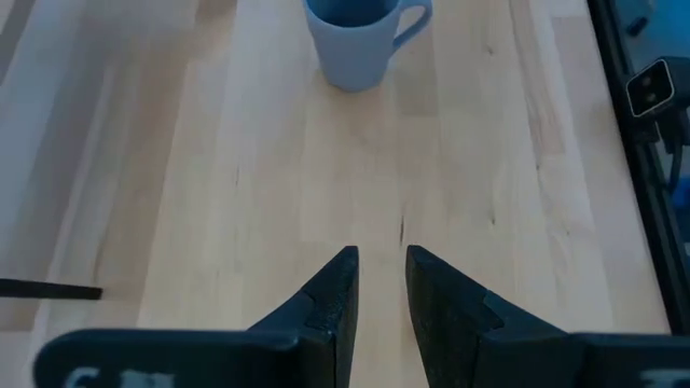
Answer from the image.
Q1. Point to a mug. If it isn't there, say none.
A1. (350,43)

